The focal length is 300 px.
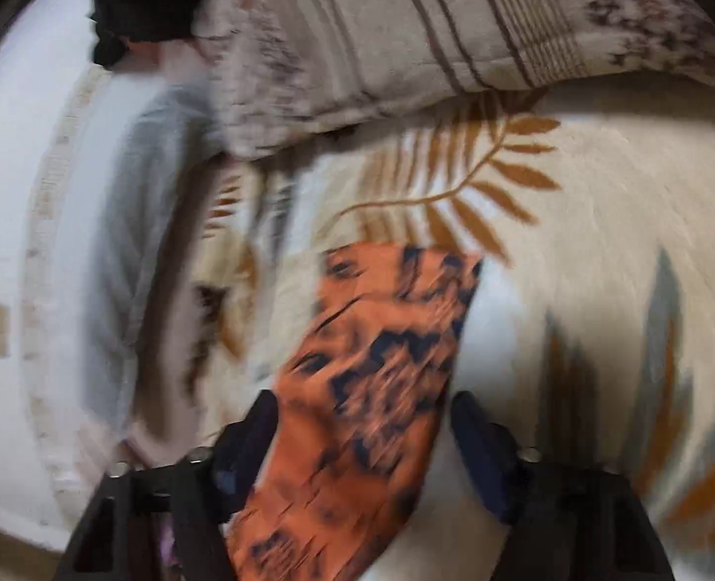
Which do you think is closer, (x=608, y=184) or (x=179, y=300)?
(x=608, y=184)

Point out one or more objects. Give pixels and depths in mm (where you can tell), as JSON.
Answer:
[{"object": "grey cloth", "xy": [130, 260], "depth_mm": 347}, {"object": "blanket", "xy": [578, 260], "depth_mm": 103}, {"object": "striped beige quilt", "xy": [405, 38]}]

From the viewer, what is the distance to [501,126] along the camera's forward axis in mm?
147

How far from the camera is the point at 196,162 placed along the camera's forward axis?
1.223 ft

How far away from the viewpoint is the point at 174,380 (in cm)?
44.0

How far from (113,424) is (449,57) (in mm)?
631

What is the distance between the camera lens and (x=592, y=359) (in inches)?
3.49

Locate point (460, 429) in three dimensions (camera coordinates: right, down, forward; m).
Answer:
(0.037, 0.049, 0.096)

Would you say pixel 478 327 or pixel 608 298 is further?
pixel 478 327

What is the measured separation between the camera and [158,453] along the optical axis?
0.46 m

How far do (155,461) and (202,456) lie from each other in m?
0.63

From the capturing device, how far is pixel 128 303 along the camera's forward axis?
1.169 feet

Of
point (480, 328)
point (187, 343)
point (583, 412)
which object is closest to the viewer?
point (583, 412)

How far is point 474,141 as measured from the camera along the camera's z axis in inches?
6.33

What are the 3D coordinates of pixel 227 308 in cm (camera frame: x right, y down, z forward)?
(-17.6, 2.3, 38.4)

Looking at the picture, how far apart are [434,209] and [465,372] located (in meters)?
0.10

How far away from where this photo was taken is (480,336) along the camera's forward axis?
5.31 inches

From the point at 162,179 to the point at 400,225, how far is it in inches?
14.28
